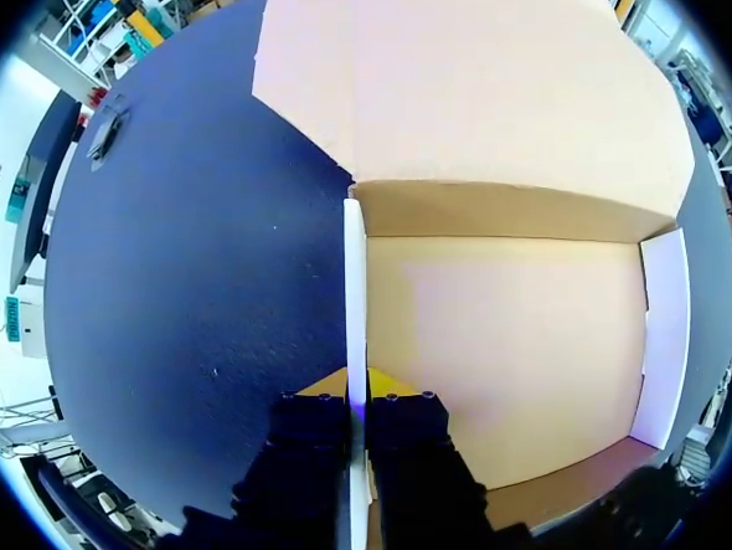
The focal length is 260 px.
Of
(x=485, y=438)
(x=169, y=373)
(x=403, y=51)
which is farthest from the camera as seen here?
(x=169, y=373)

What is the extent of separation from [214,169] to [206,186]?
12 millimetres

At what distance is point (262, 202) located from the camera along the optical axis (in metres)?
0.127

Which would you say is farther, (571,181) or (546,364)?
(546,364)

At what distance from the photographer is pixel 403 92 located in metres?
0.070

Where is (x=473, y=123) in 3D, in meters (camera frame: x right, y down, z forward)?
(0.035, -0.048, 0.069)

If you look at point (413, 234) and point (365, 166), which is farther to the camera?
point (413, 234)

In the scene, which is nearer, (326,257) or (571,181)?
(571,181)

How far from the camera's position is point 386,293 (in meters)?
0.112

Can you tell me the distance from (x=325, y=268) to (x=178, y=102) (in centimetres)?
22.7

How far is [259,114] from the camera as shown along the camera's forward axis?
13.7cm

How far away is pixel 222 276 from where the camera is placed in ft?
0.406

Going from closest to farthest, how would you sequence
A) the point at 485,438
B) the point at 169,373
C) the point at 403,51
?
1. the point at 403,51
2. the point at 485,438
3. the point at 169,373

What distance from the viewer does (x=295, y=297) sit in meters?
0.118

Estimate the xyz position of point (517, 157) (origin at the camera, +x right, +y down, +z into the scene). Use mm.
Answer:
(50, -38, 69)

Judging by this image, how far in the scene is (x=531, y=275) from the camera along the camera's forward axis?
10.5 centimetres

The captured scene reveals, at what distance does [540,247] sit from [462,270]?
0.143 feet

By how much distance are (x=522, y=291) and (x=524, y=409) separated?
0.188 ft

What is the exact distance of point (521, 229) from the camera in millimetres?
100

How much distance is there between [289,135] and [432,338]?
0.131m

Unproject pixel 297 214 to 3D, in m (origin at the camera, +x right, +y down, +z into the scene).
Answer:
(-0.034, -0.030, 0.123)

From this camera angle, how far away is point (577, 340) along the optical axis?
97 mm

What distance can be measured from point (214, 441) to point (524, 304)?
0.599ft
